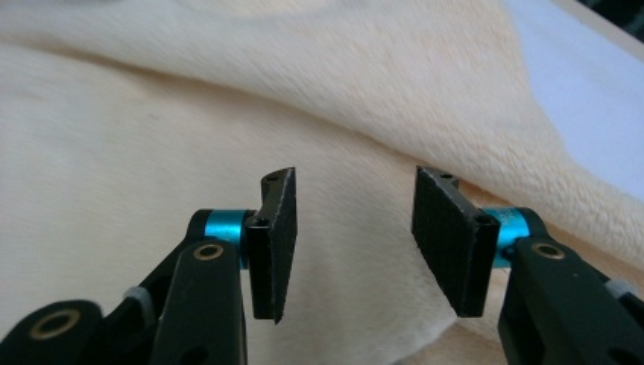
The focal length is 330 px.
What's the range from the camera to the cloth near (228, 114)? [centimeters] around 19.3 centimeters
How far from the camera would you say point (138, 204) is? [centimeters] around 15.9 centimeters
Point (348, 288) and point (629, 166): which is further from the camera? point (629, 166)
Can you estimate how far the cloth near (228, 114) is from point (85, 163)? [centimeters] around 7.8 centimeters
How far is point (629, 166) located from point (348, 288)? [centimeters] around 20.7 centimeters
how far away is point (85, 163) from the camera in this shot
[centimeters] around 17.0 centimeters
